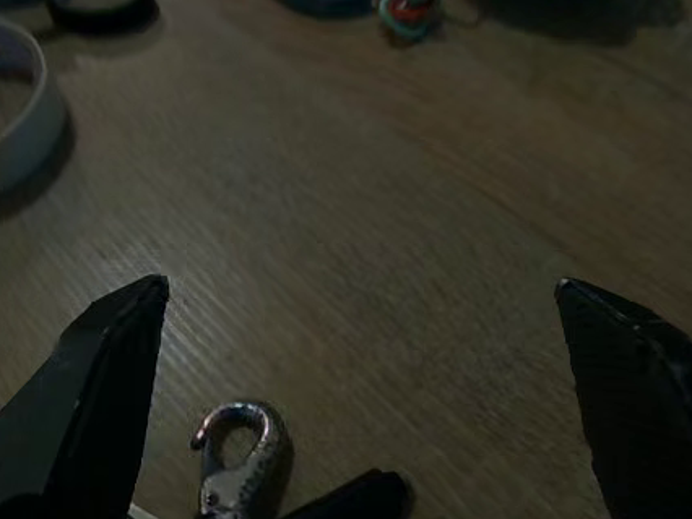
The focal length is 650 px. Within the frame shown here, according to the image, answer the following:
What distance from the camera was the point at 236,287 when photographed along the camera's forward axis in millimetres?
227

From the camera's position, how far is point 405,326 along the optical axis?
0.721 feet

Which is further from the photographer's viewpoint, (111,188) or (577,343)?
(111,188)

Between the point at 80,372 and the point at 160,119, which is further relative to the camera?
the point at 160,119

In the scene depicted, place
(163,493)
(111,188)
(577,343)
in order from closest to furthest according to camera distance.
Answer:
1. (577,343)
2. (163,493)
3. (111,188)

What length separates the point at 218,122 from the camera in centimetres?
26.3

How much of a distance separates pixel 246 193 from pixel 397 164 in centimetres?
6.0

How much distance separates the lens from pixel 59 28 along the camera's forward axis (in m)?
0.292

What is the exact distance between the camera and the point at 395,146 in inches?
10.17

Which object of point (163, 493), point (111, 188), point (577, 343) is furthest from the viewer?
point (111, 188)

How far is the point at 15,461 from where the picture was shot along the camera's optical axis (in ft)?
0.213

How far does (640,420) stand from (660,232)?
0.173 m

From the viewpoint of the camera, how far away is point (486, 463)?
197 mm

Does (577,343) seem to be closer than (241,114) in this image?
Yes

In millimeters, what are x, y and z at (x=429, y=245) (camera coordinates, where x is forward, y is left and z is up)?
(236, -30, 5)

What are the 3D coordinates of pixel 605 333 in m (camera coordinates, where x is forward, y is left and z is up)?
(0.093, -0.036, -0.010)

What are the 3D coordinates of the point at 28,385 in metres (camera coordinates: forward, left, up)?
(0.075, 0.037, -0.015)

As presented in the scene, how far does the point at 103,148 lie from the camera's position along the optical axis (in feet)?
0.846

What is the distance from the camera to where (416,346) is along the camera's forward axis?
0.710ft

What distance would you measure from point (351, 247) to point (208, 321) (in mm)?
57

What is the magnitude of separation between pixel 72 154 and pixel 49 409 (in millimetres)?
211

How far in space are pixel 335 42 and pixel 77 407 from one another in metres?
0.241

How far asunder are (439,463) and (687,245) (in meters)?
0.118
